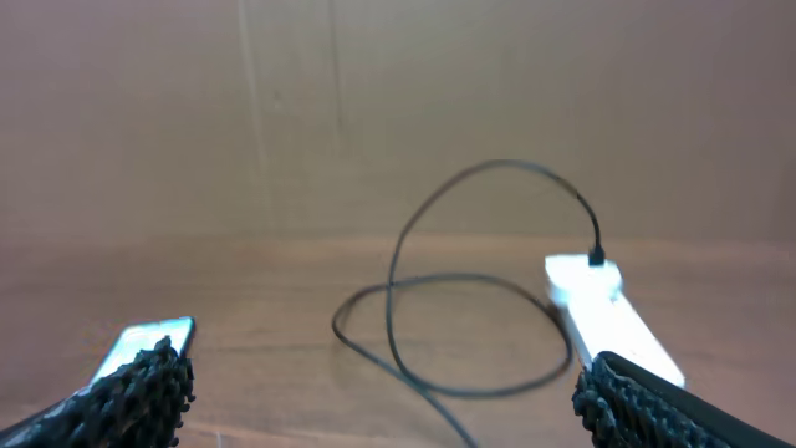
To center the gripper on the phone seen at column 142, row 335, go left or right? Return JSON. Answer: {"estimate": "left"}
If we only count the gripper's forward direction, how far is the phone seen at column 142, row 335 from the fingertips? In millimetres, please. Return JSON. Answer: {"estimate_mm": 270}
